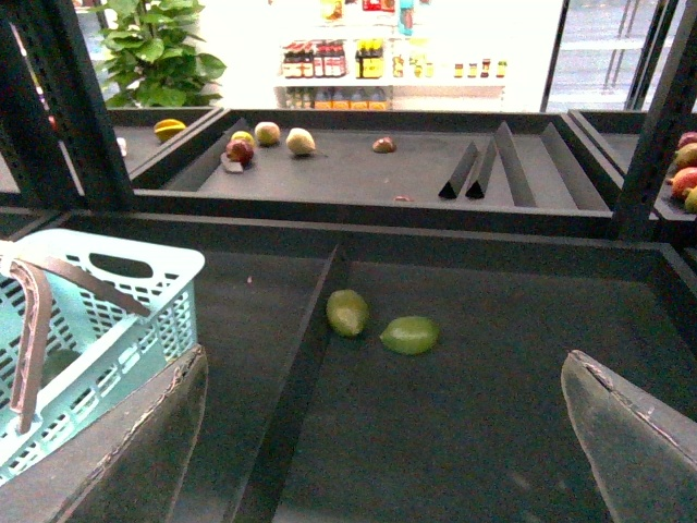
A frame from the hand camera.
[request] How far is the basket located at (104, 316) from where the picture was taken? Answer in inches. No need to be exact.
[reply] 24 in.
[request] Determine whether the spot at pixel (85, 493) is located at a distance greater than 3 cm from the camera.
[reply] Yes.
